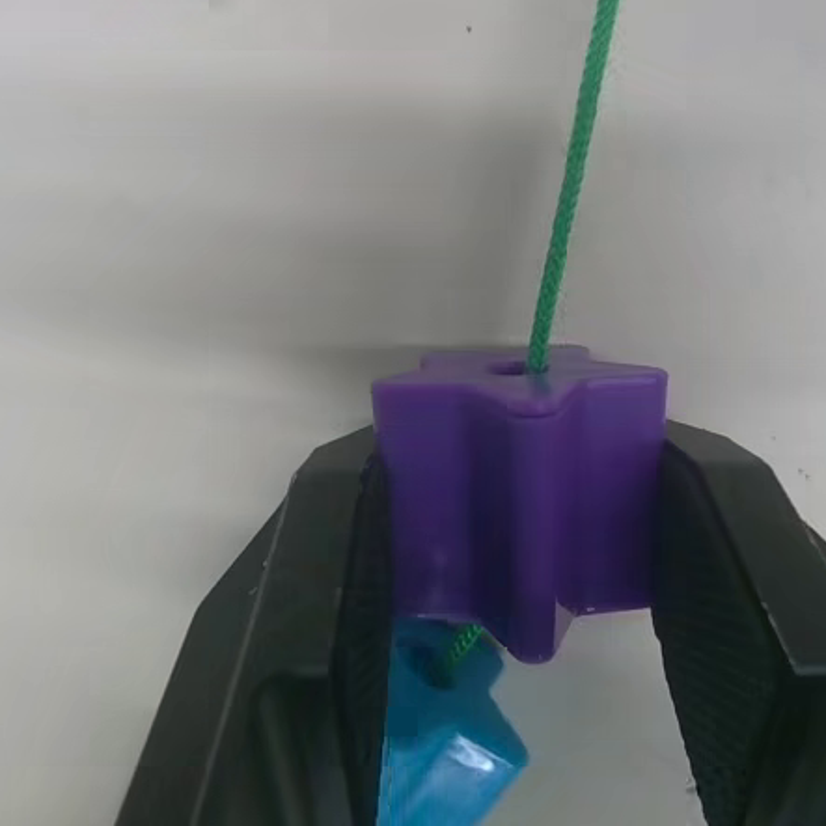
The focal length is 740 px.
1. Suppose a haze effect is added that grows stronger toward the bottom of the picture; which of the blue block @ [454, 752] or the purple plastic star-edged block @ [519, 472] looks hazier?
the blue block
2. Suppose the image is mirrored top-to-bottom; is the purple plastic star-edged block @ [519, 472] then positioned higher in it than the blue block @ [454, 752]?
no
